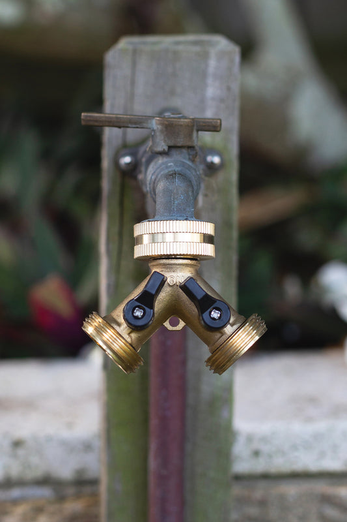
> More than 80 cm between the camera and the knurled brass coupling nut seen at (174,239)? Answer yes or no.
No.
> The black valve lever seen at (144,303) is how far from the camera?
33.1 cm.
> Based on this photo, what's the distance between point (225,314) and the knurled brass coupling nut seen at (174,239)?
3.8 cm.
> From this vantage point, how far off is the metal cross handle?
36.5 cm.
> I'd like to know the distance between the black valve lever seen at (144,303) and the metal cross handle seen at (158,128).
8.6 cm.
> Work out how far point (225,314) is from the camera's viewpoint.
33.3 cm.
